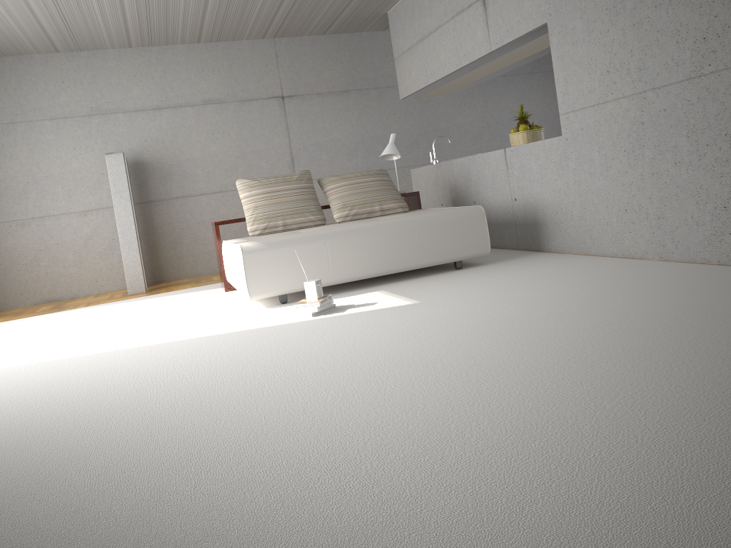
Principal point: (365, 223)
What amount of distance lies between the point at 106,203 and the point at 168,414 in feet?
20.8

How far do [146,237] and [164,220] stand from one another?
322 millimetres

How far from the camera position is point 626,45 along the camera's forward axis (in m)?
4.45

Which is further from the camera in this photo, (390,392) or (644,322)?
(644,322)

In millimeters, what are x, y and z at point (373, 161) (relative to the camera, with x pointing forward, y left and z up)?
(9376, -122, 920)

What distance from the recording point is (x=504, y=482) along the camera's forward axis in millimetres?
1583

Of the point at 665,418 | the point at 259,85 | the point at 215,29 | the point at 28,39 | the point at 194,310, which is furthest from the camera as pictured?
the point at 259,85

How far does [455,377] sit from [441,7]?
5.45 metres

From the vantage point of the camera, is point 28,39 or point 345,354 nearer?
point 345,354

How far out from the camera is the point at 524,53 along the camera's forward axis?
21.4ft

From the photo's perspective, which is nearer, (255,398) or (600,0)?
(255,398)

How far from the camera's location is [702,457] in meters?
1.56

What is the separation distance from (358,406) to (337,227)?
10.8 ft

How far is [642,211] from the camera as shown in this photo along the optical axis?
4.56 meters

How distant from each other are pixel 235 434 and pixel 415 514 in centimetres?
93

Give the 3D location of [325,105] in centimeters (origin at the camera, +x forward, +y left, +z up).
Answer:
(915, 58, 172)

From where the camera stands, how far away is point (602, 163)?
489cm

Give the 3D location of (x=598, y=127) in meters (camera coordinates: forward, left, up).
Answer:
(4.86, -1.80, 0.74)

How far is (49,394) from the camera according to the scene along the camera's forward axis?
320 centimetres

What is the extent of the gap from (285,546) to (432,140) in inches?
336

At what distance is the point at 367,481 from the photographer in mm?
1704

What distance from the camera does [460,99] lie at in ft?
32.2

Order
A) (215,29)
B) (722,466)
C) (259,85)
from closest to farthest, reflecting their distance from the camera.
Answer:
(722,466) → (215,29) → (259,85)
